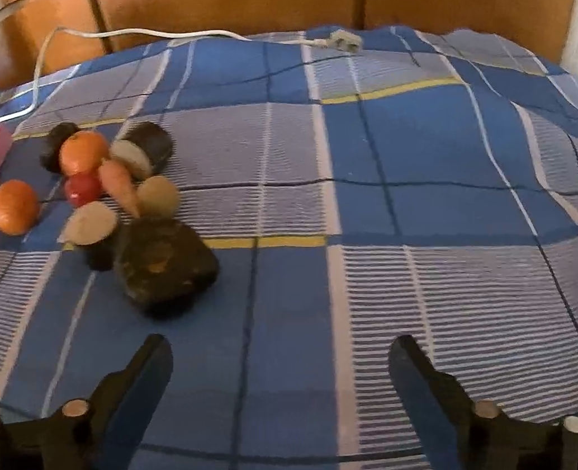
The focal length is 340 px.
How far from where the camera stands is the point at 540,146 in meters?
0.21

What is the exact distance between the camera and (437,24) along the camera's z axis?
0.41m

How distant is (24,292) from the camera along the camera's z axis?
16.1 centimetres

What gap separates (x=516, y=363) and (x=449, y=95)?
0.680ft

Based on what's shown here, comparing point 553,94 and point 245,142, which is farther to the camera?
point 553,94

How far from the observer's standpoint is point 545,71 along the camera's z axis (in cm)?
33.6

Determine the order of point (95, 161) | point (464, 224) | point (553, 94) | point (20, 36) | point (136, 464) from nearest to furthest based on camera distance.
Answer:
point (136, 464), point (464, 224), point (95, 161), point (553, 94), point (20, 36)

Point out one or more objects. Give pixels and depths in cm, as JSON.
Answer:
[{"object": "carrot", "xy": [121, 184], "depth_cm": 20.0}, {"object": "tan fruit", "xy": [159, 196], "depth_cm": 18.6}, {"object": "red fruit", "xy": [81, 189], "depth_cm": 19.7}, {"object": "plug", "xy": [343, 42], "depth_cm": 32.8}, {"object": "blue checked cloth", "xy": [455, 217], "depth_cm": 18.6}]

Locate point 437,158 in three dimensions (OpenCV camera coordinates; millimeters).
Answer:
(105, -55, 224)

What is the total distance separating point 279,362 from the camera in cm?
13.4

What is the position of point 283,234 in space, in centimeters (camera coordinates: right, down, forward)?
(-0.3, 0.0, 18.2)

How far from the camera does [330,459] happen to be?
0.339ft

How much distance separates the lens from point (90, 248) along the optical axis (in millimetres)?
159

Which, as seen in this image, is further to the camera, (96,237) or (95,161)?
(95,161)

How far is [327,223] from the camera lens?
0.19 metres

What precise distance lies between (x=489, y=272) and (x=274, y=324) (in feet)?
0.38

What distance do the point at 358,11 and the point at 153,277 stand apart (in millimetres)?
459

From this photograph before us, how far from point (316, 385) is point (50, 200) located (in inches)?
9.10
